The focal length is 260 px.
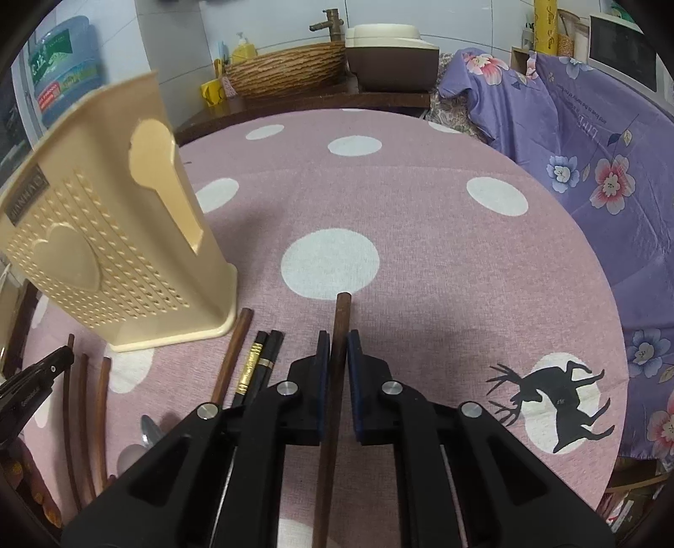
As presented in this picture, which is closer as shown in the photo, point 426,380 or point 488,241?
point 426,380

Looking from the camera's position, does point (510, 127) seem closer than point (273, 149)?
No

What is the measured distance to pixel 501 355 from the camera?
0.417ft

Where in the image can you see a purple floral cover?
(589, 147)

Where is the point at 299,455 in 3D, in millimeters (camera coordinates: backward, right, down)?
(-107, -20, 93)

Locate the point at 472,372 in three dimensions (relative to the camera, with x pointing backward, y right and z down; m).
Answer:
(-0.124, 0.076, 0.056)

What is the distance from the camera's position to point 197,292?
129mm

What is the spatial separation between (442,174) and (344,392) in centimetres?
23.5

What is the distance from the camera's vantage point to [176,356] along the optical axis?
0.149 metres

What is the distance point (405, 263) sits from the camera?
0.179 m

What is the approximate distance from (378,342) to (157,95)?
0.599 feet

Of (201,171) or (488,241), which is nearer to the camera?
(488,241)

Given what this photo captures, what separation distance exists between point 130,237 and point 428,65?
2.168ft

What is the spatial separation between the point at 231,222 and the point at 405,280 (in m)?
0.169

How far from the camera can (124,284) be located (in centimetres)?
10.5

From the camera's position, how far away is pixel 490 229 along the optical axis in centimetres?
19.2

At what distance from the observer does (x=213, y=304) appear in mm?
145

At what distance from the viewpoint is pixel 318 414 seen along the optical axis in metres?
0.071
